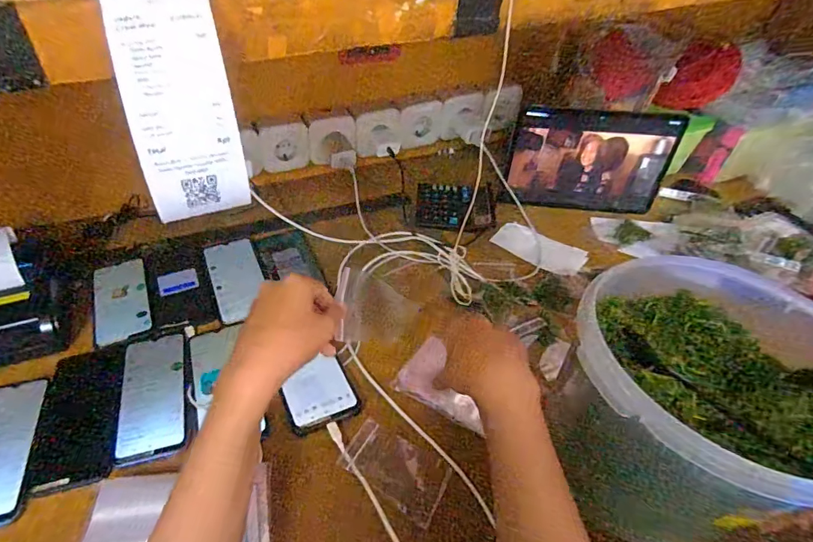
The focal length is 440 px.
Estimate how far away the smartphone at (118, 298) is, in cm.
60.2
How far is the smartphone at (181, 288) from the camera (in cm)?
62.2
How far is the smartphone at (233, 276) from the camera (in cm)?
64.1
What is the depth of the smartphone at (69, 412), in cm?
48.7
